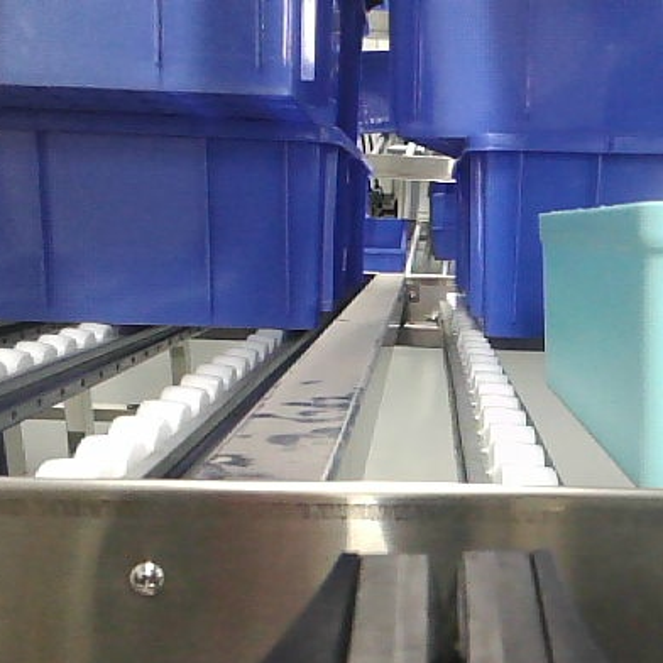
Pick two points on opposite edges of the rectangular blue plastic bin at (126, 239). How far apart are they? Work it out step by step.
Actual size ≈ 16.5 cm
Endpoints: (124, 322), (130, 118)
Size in pixels = sqrt((130 - 124)^2 + (322 - 118)^2) = 204 px
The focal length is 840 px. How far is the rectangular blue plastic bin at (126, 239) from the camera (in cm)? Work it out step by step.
Depth = focal length * actual size / size in pixels = 840 * 16.5 / 204 = 67.9 cm
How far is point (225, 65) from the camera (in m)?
0.569
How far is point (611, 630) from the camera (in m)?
0.236
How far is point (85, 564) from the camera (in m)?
0.228
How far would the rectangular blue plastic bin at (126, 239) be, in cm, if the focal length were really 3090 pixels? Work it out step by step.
Depth = focal length * actual size / size in pixels = 3090 * 16.5 / 204 = 249.9 cm
